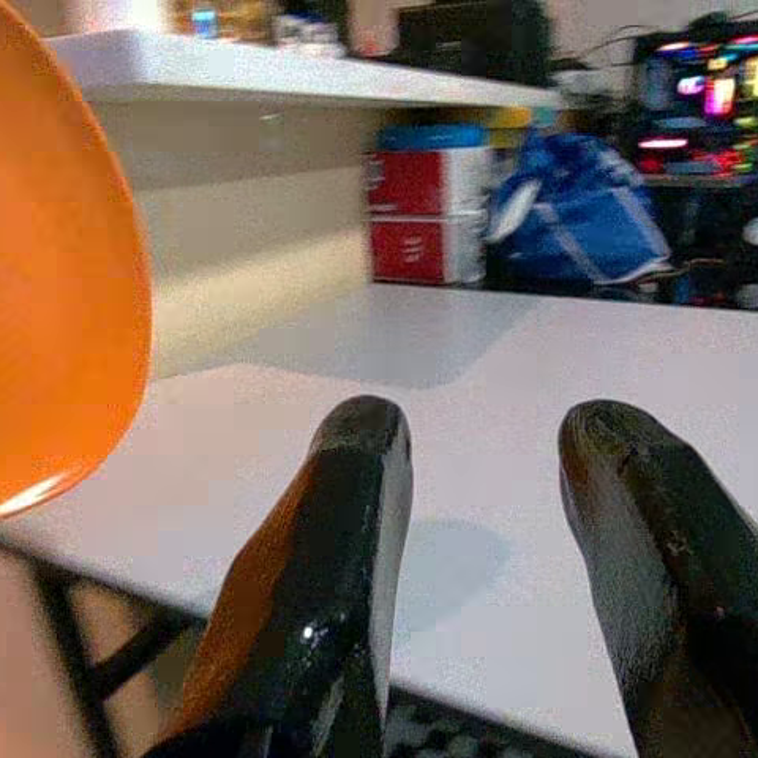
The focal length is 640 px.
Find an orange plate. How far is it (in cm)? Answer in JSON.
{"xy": [41, 299], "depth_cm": 25.2}
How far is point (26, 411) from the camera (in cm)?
25.2
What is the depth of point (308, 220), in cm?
89.8
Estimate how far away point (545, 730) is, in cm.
25.5
